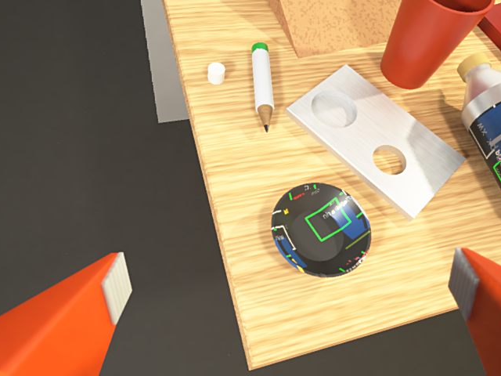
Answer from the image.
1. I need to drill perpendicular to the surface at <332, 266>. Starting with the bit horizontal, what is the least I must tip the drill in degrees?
46
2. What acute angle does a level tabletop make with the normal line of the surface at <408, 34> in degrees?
6
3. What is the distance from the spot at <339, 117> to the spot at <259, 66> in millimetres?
94
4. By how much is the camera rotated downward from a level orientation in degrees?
61
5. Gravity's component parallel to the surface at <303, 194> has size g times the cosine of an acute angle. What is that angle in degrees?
45
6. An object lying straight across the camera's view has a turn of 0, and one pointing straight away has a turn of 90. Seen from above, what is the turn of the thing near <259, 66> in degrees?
87
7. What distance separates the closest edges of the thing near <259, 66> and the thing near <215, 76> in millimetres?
28
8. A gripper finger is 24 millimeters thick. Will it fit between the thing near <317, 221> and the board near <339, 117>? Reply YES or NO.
YES
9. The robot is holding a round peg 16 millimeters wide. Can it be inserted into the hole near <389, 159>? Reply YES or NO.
YES
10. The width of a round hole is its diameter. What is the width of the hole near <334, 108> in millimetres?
47
